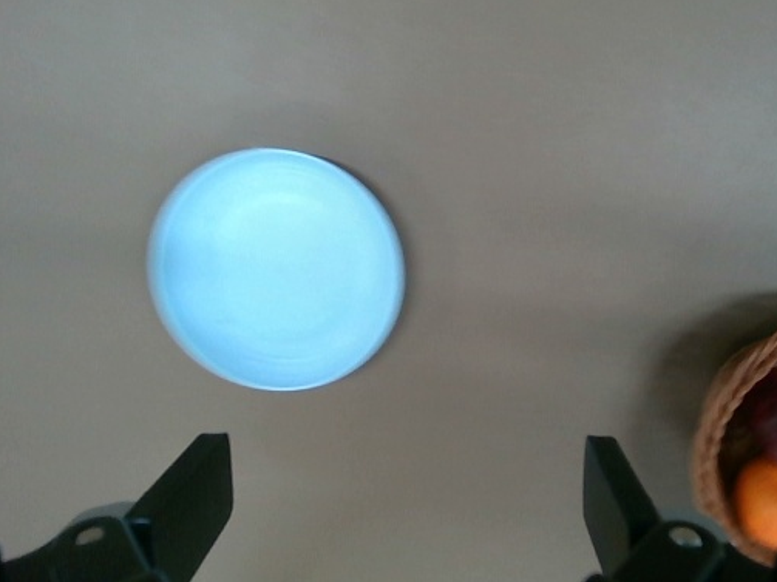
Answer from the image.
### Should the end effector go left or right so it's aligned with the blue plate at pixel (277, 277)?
left

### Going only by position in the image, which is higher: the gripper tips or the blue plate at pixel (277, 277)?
the blue plate at pixel (277, 277)

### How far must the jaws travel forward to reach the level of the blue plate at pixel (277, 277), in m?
around 0.338 m

